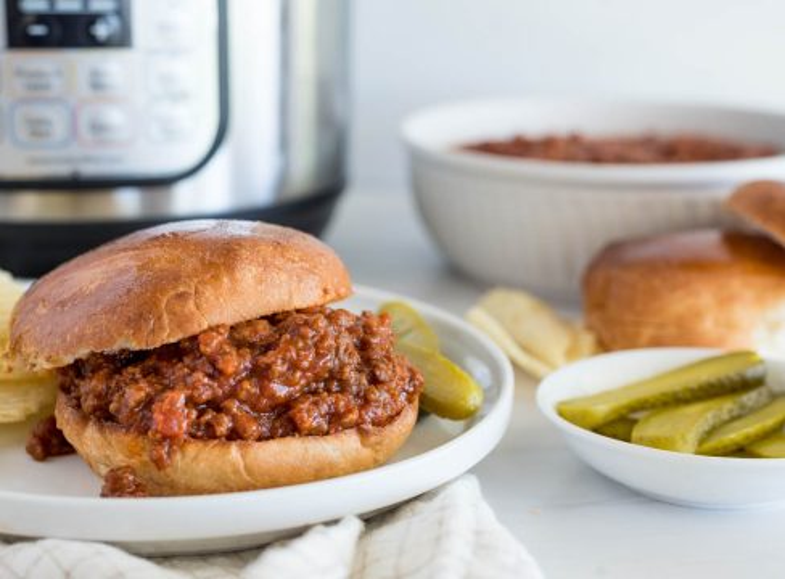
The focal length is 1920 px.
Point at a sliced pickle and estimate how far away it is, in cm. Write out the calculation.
Pixel: (668, 390)
Edges: (562, 415), (764, 365)
Size in pixels = sqrt((764 - 562)**2 + (415 - 365)**2) = 208 px
Real size ~ 6.7 cm
Distance = focal length * real size / size in pixels = 1920 * 6.7 / 208 = 61.8 cm
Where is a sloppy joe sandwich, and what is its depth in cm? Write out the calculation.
Pixel: (216, 362)
Edges: (13, 327), (419, 394)
Size in pixels = sqrt((419 - 13)**2 + (394 - 327)**2) = 411 px
Real size ~ 11.9 cm
Distance = focal length * real size / size in pixels = 1920 * 11.9 / 411 = 55.6 cm
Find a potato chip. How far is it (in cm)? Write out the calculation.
Pixel: (531, 330)
Edges: (475, 306), (592, 354)
Size in pixels = sqrt((592 - 475)**2 + (354 - 306)**2) = 126 px
Real size ~ 4.7 cm
Distance = focal length * real size / size in pixels = 1920 * 4.7 / 126 = 71.6 cm
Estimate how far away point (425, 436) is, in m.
0.612
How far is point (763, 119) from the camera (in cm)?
85.4
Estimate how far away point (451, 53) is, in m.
0.968
